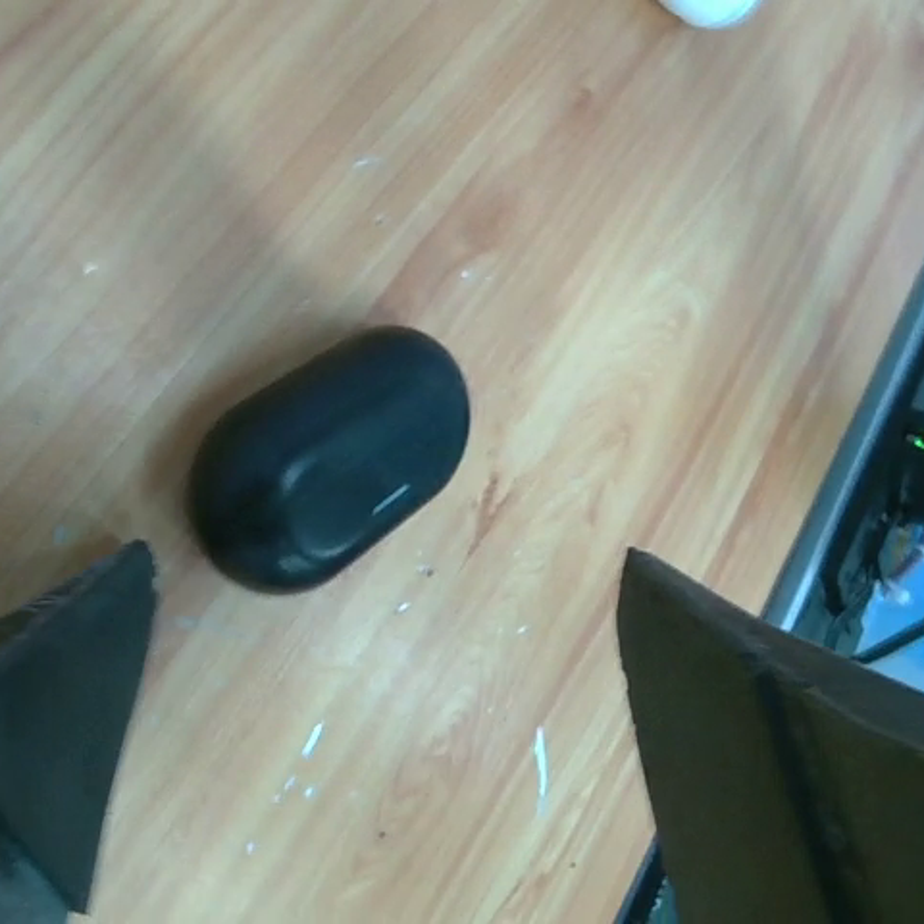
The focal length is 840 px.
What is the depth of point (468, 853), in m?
0.250
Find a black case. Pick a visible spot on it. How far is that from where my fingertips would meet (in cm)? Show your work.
Where the fingertips would meet: pixel (382, 568), depth ~ 14.9 cm
Black case: pixel (330, 484), depth ~ 15.1 cm
Forward = object depth - fingertip depth = 15.1 - 14.9 = 0.2 cm
Right of the fingertips ~ -0.9 cm
Down from the fingertips ~ -1.5 cm
Total distance = sqrt(forward**2 + right**2 + down**2) = sqrt(0.2**2 + (-0.9)**2 + (-1.5)**2) = 1.8 cm
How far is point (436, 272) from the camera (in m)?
0.194
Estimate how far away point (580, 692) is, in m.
0.279
